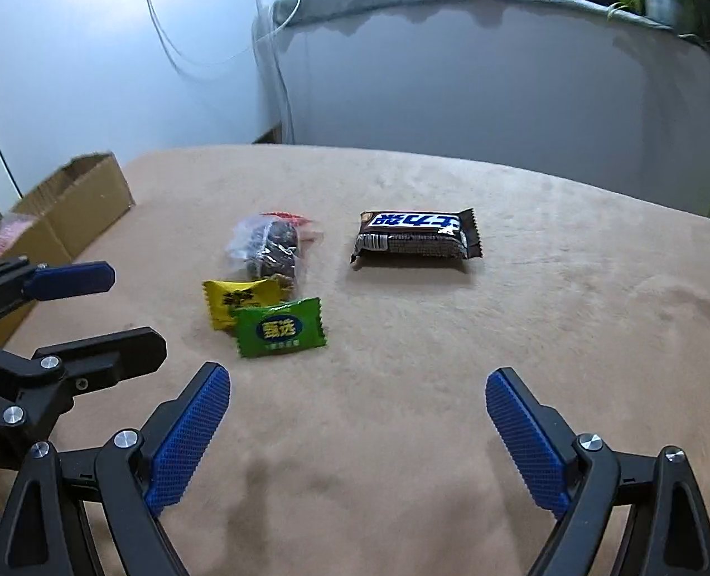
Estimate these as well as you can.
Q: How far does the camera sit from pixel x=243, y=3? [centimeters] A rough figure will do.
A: 53 cm, roughly.
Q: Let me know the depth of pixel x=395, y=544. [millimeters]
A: I'd say 103 mm.
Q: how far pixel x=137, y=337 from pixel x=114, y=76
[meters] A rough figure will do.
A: Somewhere around 0.52 m.
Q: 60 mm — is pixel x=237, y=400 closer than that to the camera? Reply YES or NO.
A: NO
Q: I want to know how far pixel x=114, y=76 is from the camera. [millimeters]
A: It's 359 mm away.
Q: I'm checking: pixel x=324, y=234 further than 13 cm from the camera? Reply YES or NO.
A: YES
